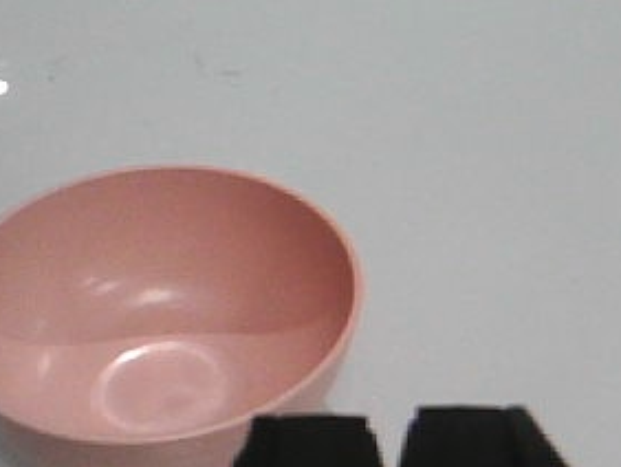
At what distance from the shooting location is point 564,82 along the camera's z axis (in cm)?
57.8

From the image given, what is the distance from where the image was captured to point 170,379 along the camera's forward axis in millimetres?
392

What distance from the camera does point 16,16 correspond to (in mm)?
621

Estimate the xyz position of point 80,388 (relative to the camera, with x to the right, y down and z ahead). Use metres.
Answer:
(-0.080, 0.054, 0.385)

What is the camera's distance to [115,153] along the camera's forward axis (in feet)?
1.696

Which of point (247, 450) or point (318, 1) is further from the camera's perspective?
point (318, 1)

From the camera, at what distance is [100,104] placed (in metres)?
0.550

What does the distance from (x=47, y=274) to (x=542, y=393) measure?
0.186 meters

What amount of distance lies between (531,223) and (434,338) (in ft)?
0.294

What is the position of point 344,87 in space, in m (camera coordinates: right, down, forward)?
(0.018, -0.077, 0.569)

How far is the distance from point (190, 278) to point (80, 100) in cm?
17.9

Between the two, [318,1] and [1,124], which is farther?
[318,1]

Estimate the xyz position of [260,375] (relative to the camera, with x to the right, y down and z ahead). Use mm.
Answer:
(-17, 50, 389)

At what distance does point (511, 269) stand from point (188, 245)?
0.139m

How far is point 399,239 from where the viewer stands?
472 mm

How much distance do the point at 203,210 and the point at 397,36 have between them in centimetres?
24.6

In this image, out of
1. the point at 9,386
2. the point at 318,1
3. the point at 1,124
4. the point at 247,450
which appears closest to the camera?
the point at 247,450

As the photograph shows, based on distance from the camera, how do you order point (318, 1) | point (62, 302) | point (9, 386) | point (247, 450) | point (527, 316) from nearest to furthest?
point (247, 450)
point (9, 386)
point (62, 302)
point (527, 316)
point (318, 1)

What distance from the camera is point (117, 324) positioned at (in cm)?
40.4

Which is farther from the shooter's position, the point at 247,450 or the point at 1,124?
the point at 1,124

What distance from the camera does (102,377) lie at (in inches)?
15.37

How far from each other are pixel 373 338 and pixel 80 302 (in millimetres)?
111

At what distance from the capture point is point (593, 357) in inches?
16.41
